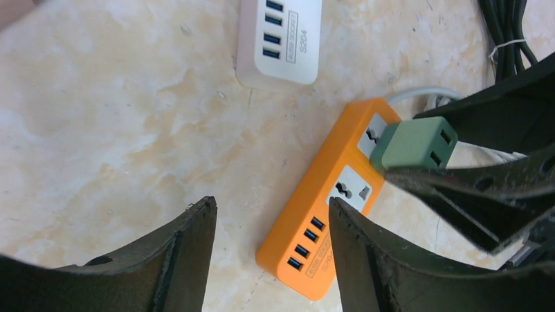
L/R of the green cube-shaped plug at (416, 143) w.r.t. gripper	right
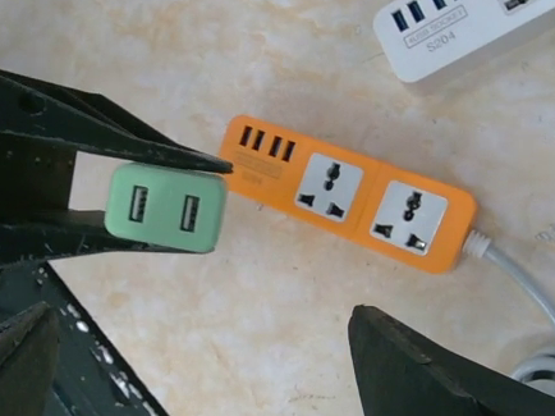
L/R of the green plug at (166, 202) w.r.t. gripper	left
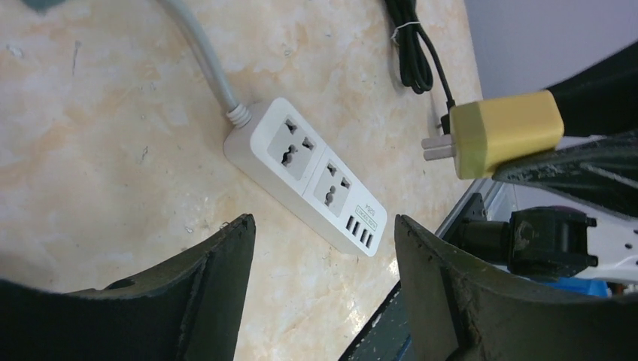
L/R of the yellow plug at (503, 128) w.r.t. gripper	right
